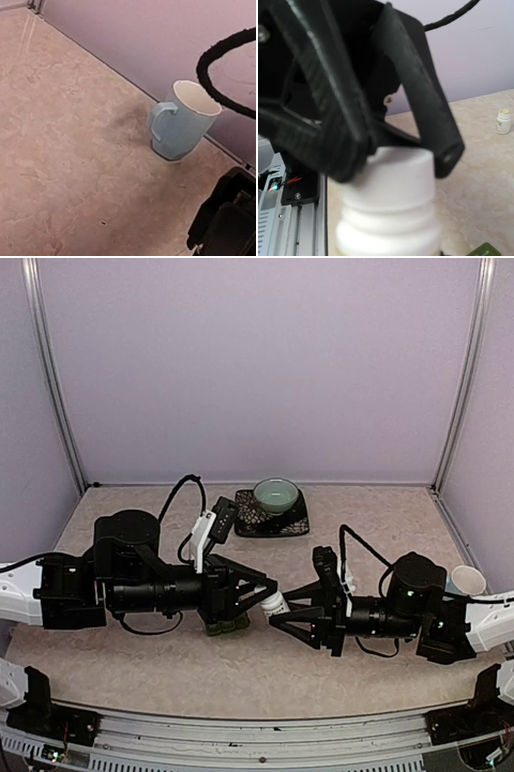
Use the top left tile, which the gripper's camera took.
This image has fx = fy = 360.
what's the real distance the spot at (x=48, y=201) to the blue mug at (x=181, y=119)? 8.5 inches.
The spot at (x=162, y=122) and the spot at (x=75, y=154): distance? 5.3 inches.
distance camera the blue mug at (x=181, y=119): 19.9 inches.
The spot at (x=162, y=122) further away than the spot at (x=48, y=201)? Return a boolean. True
